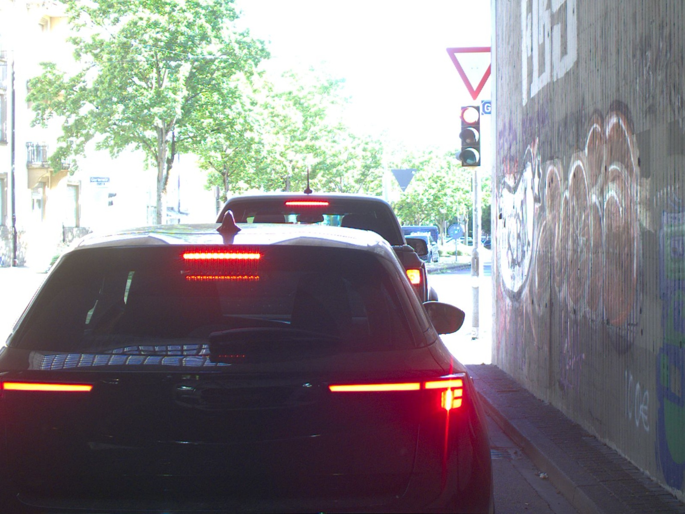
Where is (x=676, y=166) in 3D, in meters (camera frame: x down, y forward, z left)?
(-0.49, 7.97, -1.82)

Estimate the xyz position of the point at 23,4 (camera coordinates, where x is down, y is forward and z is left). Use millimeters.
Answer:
(-10326, 60494, 13135)

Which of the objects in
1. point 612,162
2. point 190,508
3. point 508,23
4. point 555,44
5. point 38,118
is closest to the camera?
point 190,508

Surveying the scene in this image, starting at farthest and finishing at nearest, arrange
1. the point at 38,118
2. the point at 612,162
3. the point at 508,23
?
1. the point at 38,118
2. the point at 508,23
3. the point at 612,162

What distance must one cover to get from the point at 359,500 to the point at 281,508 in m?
0.25

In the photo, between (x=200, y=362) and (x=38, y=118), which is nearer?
(x=200, y=362)

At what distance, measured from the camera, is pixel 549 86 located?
41.4ft

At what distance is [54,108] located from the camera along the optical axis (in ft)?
181

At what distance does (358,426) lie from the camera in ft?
14.1

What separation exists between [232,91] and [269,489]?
5350cm

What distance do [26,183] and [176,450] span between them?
58012 millimetres

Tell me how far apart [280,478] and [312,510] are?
160mm

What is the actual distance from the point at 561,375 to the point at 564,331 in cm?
38

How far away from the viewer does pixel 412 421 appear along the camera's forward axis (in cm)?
442

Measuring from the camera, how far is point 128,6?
54.2 metres

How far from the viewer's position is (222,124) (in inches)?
2403

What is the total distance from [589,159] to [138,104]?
146 feet

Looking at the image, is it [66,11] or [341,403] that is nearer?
[341,403]

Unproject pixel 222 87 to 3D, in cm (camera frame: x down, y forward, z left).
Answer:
(-656, 5710, 465)

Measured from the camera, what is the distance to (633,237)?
30.0 ft

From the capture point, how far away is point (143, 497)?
429cm

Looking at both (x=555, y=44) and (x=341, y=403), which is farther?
(x=555, y=44)

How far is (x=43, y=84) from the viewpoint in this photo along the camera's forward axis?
183ft
